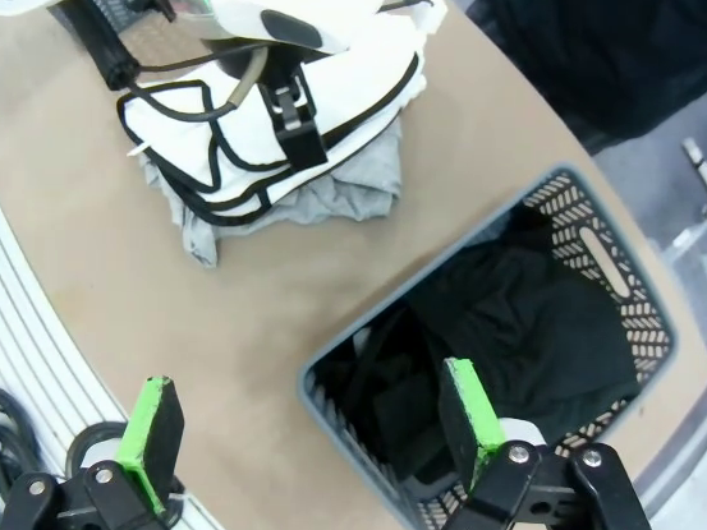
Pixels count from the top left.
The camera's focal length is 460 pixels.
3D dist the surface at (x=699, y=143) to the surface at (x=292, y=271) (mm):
1995
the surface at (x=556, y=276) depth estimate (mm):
375
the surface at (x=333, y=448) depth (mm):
449
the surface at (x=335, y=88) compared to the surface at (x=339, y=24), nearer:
surface at (x=339, y=24)
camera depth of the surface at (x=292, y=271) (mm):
464
